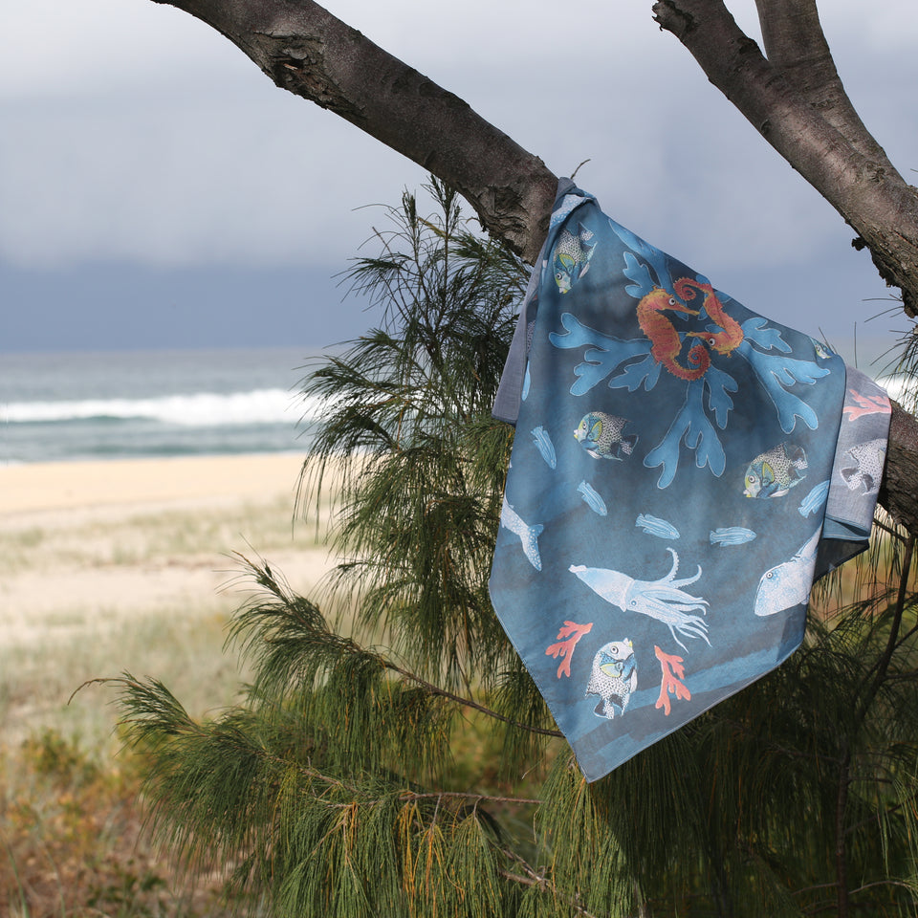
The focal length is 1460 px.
How far back from the lens is the blue scarf? Reply in plain English.
Looks like 1.67 m.

i need the depth for pixel x=715, y=580
Reply in plain English.
Somewhere near 1.65 m.

How far is pixel x=791, y=477 to the blue scarf seen at x=666, y=486? Reply in plain English.
Estimated: 0.14 m.

